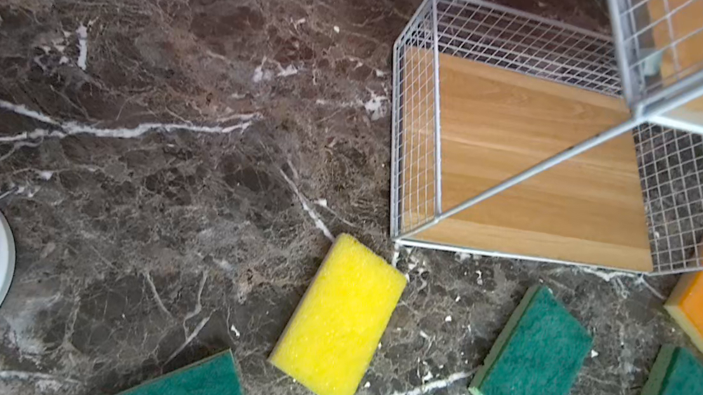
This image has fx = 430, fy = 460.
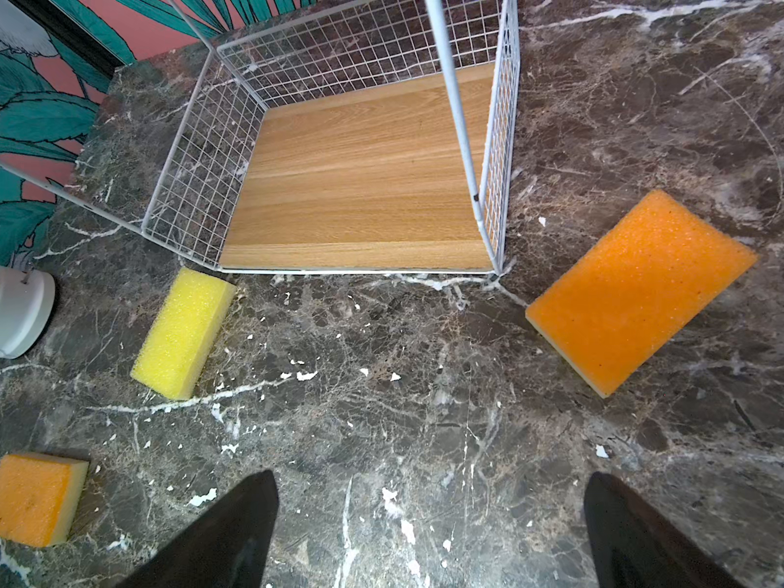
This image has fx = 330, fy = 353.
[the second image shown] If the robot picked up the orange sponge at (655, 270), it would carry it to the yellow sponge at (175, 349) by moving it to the left in the frame.
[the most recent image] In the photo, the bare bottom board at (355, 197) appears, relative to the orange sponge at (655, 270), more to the left.
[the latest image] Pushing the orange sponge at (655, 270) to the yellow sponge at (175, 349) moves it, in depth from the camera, farther
